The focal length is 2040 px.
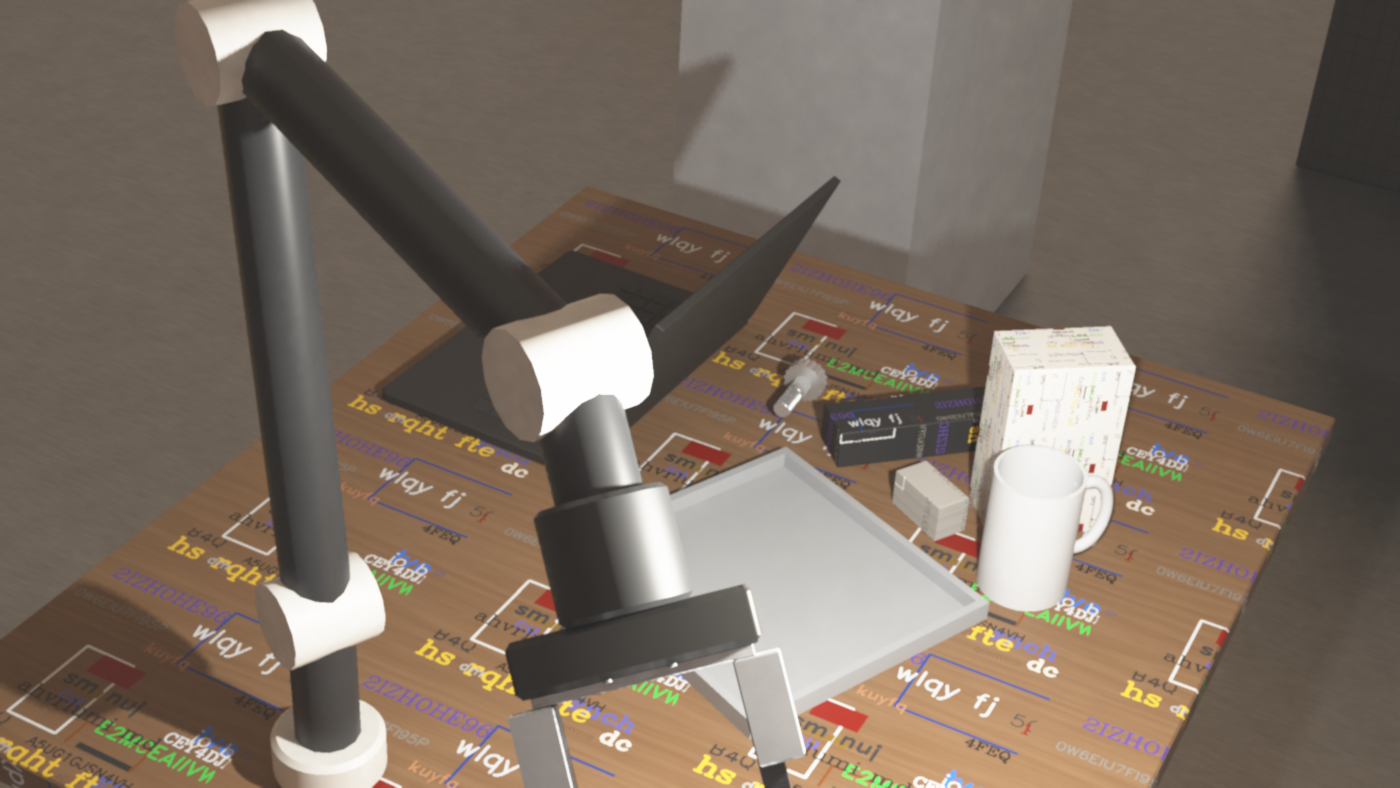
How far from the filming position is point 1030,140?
3204 mm

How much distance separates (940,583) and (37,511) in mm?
1572

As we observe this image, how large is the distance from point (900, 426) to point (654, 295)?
326 mm

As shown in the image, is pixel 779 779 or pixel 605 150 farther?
pixel 605 150

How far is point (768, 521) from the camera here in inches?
67.43

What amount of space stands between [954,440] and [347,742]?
64.0 centimetres

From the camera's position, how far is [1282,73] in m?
4.173

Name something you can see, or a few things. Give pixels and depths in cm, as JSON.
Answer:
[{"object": "box", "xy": [903, 426], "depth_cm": 178.0}, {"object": "bolt", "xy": [801, 385], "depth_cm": 184.4}]

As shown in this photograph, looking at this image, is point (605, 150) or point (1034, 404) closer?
point (1034, 404)

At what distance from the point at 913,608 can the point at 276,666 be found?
0.499m

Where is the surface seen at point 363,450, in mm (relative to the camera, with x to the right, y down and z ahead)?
(-292, 49, 1772)

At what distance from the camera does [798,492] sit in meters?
1.749

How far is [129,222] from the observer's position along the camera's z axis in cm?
343.3

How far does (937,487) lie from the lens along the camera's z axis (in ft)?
5.613

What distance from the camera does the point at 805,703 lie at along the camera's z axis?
1523 millimetres

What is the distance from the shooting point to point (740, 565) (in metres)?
1.662

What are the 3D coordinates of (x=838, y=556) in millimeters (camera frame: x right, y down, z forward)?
(114, 134, 1679)

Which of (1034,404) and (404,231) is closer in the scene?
(404,231)
